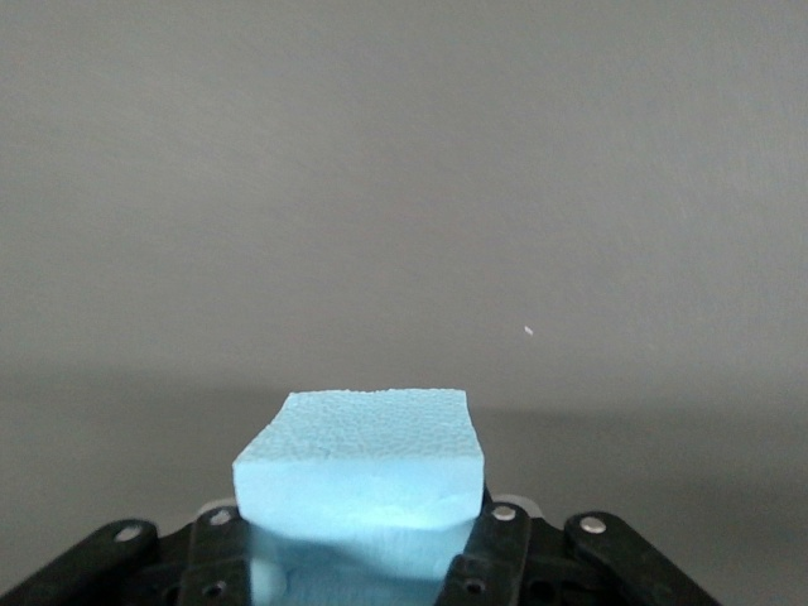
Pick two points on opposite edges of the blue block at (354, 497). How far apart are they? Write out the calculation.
True size ≈ 5.6 cm
Endpoints: (238, 500), (481, 495)
Size in pixels = sqrt((481 - 238)^2 + (500 - 495)^2) = 243 px
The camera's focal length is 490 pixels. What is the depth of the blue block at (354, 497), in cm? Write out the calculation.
Depth = focal length * true size / size in pixels = 490 * 5.6 / 243 = 11.3 cm
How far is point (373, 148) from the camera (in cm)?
29.0
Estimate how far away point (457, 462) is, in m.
0.109
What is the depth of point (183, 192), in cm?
29.5
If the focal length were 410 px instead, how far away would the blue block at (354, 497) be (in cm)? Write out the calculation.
Depth = focal length * true size / size in pixels = 410 * 5.6 / 243 = 9.4 cm
